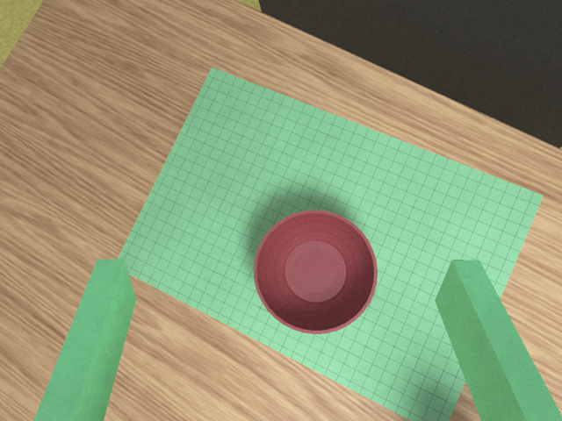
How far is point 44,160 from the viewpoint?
0.492m

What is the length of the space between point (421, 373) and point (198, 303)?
22.8cm

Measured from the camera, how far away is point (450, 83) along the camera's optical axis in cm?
98.1

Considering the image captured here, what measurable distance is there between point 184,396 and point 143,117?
305 millimetres

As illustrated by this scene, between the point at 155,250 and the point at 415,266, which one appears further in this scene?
the point at 155,250

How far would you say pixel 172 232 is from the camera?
461 millimetres

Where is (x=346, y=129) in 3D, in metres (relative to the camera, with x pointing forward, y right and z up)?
(0.459, 0.068, 0.085)

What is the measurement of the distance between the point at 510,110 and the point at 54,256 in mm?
932

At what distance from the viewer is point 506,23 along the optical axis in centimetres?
73.1

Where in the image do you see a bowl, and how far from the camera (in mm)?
(315, 272), 436 mm

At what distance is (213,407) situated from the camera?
16.98 inches

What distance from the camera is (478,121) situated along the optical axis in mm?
447

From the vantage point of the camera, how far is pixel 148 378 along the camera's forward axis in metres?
0.442

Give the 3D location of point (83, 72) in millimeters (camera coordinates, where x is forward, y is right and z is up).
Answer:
(504, -235, 165)

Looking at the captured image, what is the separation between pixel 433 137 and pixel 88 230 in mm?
384

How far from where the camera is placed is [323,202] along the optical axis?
1.475 ft
